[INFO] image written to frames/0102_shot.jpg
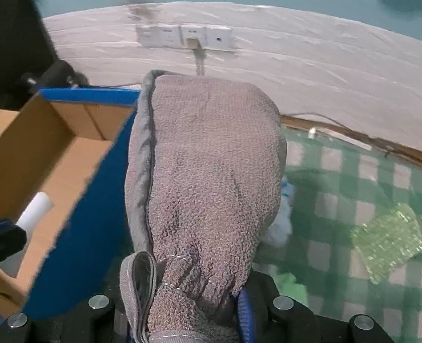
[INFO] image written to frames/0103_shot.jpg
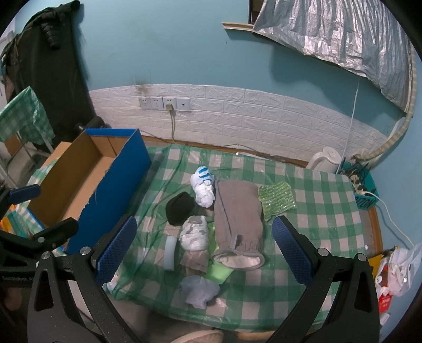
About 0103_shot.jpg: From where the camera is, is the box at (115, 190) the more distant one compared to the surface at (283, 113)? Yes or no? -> No.
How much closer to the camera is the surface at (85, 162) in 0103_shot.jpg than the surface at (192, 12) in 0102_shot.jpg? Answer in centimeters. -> 31.0 centimeters.
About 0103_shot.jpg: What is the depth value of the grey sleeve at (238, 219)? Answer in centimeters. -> Around 29.9 centimeters.
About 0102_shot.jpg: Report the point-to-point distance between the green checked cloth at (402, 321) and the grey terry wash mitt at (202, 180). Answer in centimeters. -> Around 32.0 centimeters.
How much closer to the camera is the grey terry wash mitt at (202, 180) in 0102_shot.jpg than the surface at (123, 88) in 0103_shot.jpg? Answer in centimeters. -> 71.0 centimeters.
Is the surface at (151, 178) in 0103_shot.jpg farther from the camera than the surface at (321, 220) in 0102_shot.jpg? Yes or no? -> Yes.
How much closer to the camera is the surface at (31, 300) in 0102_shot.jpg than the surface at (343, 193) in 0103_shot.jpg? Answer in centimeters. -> 16.2 centimeters.
